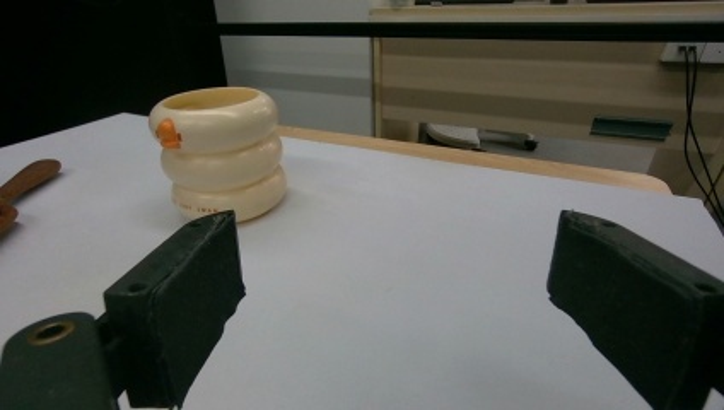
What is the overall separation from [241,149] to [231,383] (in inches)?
6.88

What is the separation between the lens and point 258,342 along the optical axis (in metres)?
0.21

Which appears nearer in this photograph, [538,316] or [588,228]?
[588,228]

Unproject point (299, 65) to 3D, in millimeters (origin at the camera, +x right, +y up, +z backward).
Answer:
(-259, 585, -1562)

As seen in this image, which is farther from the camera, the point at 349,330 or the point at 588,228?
the point at 349,330

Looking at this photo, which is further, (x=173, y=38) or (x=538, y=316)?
(x=173, y=38)

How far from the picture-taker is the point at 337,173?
403mm

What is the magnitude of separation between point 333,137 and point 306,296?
352 millimetres

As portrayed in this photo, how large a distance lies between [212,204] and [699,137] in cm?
142.5

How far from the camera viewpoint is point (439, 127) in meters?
2.00

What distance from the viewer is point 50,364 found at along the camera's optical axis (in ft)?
0.17

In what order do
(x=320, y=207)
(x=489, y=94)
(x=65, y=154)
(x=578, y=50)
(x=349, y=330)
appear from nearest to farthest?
(x=349, y=330)
(x=320, y=207)
(x=65, y=154)
(x=578, y=50)
(x=489, y=94)

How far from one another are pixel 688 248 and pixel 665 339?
27.2cm

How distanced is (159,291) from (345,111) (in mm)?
1572

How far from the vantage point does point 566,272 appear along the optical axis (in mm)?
93

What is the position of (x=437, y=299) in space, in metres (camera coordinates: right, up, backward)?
(0.048, -0.060, -0.232)

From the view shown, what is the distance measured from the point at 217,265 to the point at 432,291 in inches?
7.10

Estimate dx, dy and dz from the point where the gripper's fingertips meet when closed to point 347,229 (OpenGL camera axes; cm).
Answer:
(-2.0, -1.4, -19.4)

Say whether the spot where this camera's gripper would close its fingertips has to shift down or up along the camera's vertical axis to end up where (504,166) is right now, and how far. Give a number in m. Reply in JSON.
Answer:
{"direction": "up", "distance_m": 0.053}

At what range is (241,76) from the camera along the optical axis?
170.8 cm

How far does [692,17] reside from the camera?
961 millimetres

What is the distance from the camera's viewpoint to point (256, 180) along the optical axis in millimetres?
311

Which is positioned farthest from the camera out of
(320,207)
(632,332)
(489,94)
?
(489,94)

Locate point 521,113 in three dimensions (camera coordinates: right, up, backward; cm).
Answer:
(58.1, 32.9, -133.9)

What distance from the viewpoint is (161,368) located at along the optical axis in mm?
63

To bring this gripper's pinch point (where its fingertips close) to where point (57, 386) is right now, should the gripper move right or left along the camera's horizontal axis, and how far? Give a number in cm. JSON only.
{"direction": "left", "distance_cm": 4.8}

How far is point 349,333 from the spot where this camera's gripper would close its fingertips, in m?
0.12
